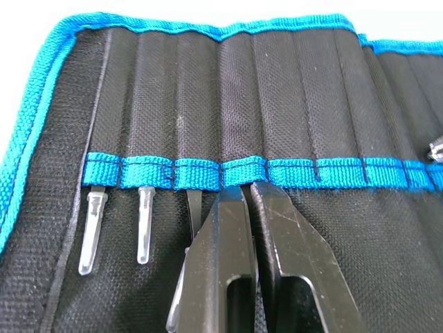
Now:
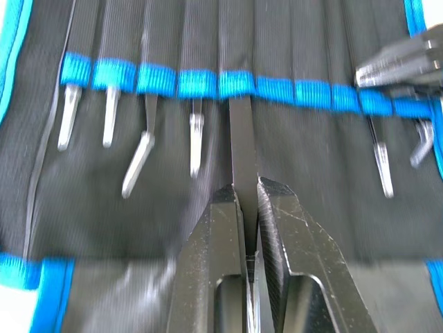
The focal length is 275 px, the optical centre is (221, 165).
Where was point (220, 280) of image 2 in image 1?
on the gripper
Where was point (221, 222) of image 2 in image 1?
on the gripper
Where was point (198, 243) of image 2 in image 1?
on the gripper
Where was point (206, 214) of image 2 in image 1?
on the gripper
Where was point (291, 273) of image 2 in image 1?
on the gripper
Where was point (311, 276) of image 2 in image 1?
on the gripper
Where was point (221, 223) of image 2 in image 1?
on the gripper
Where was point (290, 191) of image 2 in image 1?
on the gripper
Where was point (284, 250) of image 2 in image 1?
on the gripper
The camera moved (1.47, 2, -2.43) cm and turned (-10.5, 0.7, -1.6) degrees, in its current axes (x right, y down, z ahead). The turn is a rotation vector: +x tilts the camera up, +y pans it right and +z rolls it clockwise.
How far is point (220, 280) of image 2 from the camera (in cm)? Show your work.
Match in image 1: it moves with the camera, so can't triangulate
Depth ~ 5.7 cm
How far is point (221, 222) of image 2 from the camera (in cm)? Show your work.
Match in image 1: it moves with the camera, so can't triangulate
Depth ~ 7.0 cm
